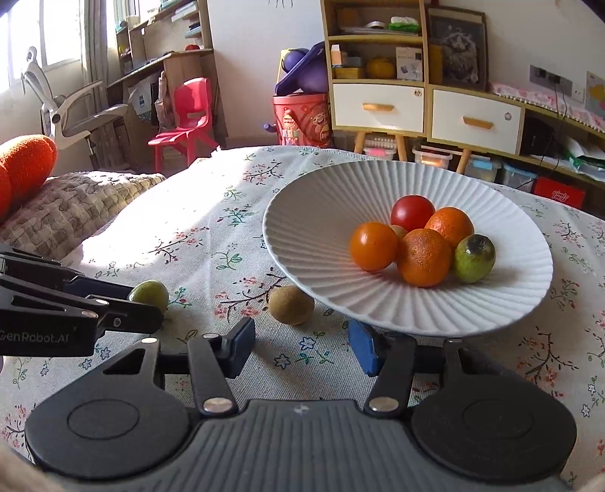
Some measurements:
**Question:** How far away does the brown fruit located at (291, 305) sit from the point where this was shot? (Unit: cm) Roughly is fine. Answer in a sentence.
**Answer:** Judging by eye, the brown fruit located at (291, 305) is 16 centimeters from the camera.

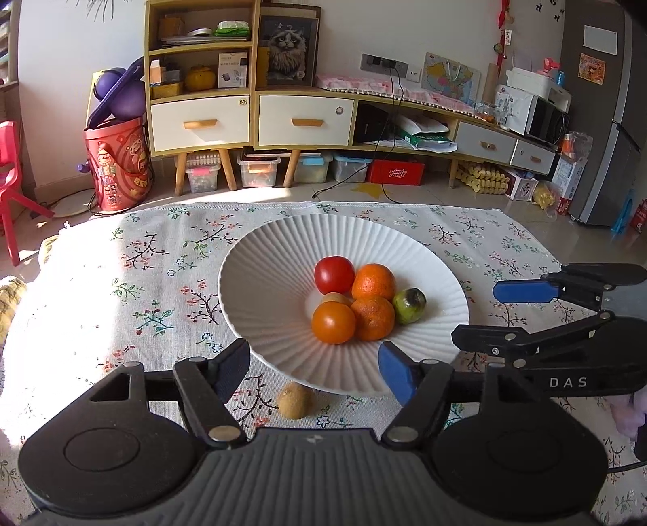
**Question:** How far away does pixel (480, 142) sit from the point where this was shot? (Unit: cm) Roughly is fine. Answer in a sentence.
**Answer:** Judging by eye, pixel (480, 142) is 125 centimeters from the camera.

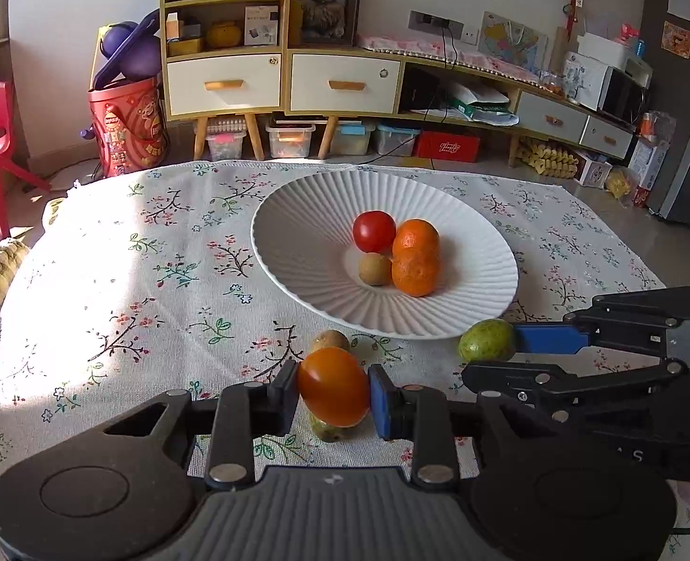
**Question:** How far away does the tabletop located at (107, 297) sit from the point where this was shot? (Unit: cm) Roughly is fine. Answer in a sentence.
**Answer:** Judging by eye, the tabletop located at (107, 297) is 23 centimeters from the camera.

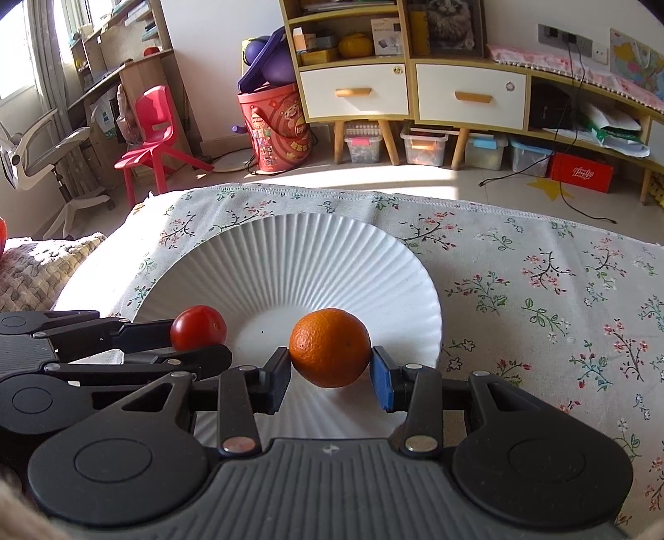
**Question:** How far away does the orange mandarin located at (330, 346) sit from the point where this was shot? (Unit: cm) Roughly is fine. Answer in a sentence.
**Answer:** Judging by eye, the orange mandarin located at (330, 346) is 13 centimeters from the camera.

